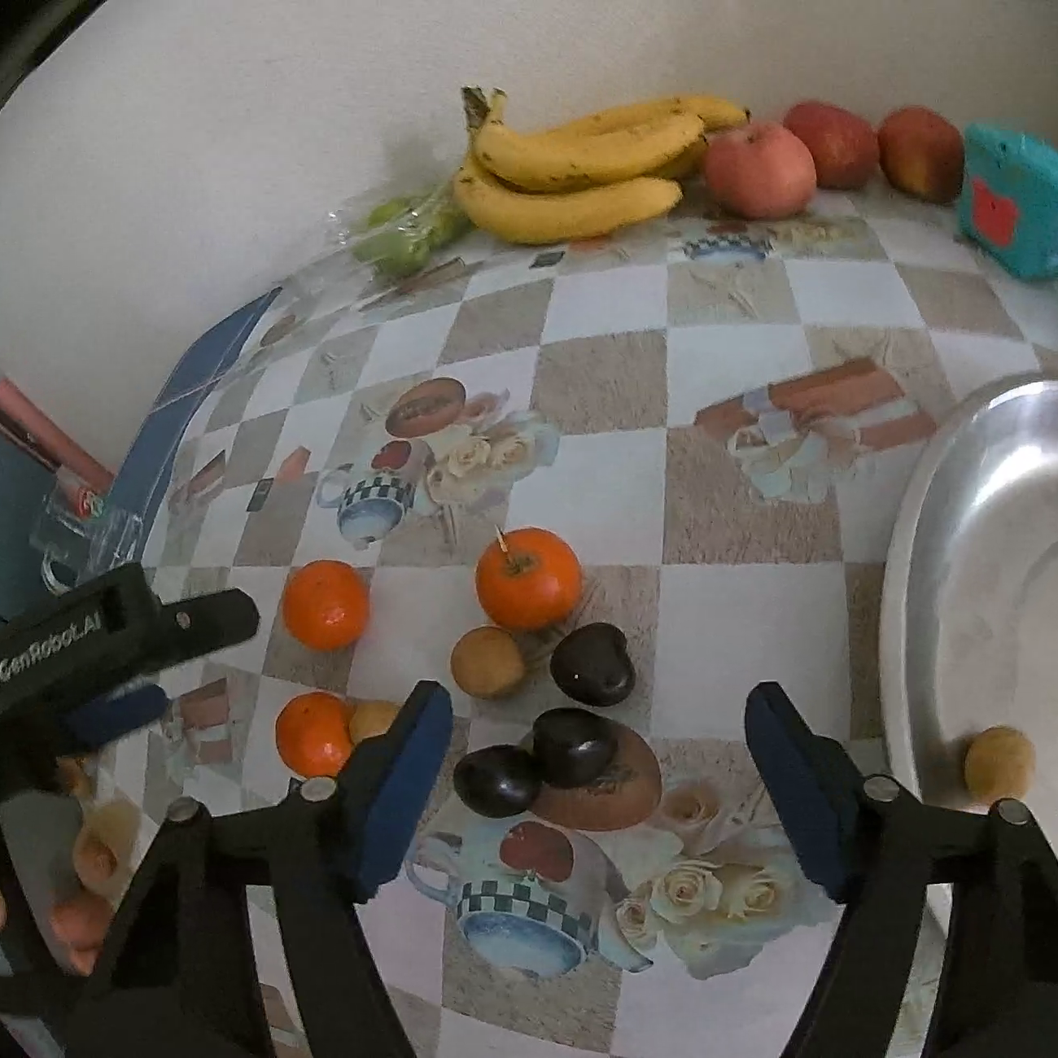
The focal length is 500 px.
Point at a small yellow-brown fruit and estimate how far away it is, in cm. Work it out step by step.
Location: (485, 655)
Edge pixels: (470, 631), (502, 696)
Size in pixels = sqrt((502 - 470)**2 + (696 - 631)**2) = 72 px
True size ~ 2.4 cm
Depth = focal length * true size / size in pixels = 500 * 2.4 / 72 = 16.7 cm
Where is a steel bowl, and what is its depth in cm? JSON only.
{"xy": [1001, 582], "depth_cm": 13.6}
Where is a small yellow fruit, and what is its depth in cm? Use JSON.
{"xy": [1001, 754], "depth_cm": 10.4}
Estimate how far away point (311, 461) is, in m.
0.266
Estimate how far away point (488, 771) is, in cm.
14.1
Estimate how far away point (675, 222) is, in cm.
26.8
